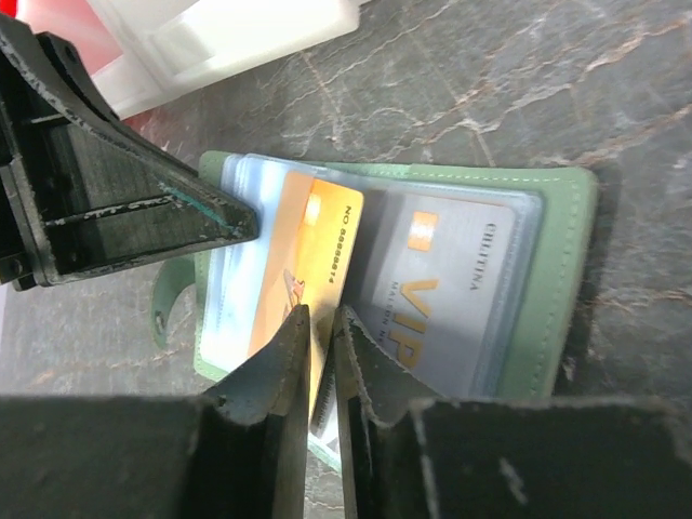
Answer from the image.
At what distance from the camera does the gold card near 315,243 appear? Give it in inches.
6.1in.
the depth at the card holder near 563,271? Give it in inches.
4.4in.
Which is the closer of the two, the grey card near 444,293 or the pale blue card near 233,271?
The grey card.
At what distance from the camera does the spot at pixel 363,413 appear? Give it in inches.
2.7in.
